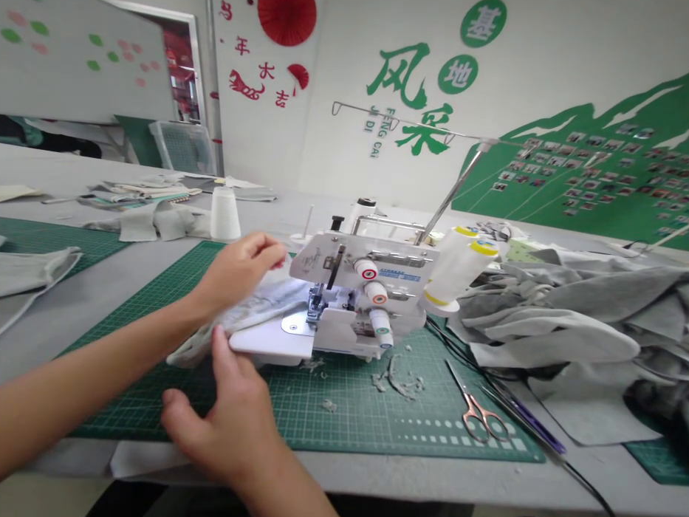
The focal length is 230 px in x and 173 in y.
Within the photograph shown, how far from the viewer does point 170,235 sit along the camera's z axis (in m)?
0.562

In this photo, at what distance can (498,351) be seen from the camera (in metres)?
0.403

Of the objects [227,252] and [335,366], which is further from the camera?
[335,366]

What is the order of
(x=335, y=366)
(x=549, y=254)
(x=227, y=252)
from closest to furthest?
(x=227, y=252) < (x=335, y=366) < (x=549, y=254)

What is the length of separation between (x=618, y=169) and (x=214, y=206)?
4.642 m

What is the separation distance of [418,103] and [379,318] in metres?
3.022

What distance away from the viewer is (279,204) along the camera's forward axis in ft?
11.391

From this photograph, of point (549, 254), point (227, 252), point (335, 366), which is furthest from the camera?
point (549, 254)

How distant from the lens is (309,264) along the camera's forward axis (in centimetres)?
26.2

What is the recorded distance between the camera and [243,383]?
21.3 cm

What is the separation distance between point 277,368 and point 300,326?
0.112 metres

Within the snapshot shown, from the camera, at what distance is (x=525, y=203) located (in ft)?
11.412

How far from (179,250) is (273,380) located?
443mm

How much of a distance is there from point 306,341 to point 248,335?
0.064 m

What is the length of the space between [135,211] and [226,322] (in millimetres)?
561

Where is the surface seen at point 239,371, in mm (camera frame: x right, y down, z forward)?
(-103, 144, 220)

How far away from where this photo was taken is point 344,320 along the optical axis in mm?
306

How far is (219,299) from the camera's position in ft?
0.654

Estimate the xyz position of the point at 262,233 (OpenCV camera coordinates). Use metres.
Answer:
(-0.094, -0.038, 0.255)

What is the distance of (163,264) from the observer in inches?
18.40

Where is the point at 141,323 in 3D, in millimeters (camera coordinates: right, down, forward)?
(-175, 74, 188)

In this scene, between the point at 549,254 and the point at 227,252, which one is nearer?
the point at 227,252
